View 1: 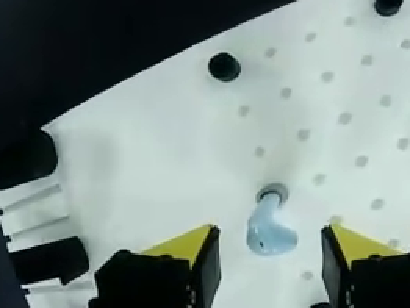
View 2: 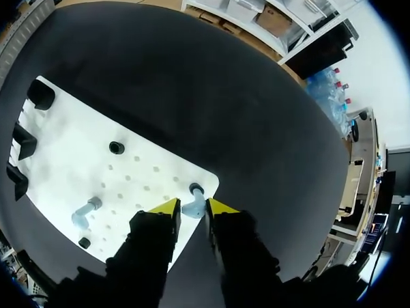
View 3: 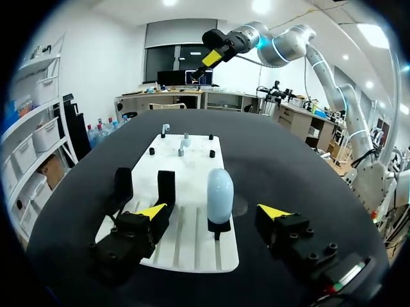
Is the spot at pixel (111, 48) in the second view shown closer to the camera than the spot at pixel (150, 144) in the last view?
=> yes
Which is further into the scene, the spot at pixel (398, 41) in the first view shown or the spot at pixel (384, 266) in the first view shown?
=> spot at pixel (398, 41) in the first view shown
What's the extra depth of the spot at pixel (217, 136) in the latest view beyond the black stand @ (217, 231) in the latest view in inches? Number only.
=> 10.2
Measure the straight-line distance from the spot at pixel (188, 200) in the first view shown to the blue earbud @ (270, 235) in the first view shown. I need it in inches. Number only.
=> 2.1
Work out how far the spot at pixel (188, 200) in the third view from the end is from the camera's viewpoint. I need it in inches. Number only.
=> 6.1
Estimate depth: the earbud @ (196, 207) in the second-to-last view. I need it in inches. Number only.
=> 4.1
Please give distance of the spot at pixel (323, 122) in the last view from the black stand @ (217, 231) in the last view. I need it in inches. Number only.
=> 93.6
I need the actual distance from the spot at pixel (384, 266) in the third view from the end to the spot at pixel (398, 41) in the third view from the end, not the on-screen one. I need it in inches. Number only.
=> 3.8
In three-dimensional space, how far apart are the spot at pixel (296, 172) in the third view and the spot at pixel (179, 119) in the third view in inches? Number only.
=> 16.7
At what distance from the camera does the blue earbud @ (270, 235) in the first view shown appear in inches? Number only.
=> 4.4
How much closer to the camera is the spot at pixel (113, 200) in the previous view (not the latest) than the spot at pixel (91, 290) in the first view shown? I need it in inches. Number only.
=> 2.7
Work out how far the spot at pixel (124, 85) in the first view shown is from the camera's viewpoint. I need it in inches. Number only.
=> 6.6
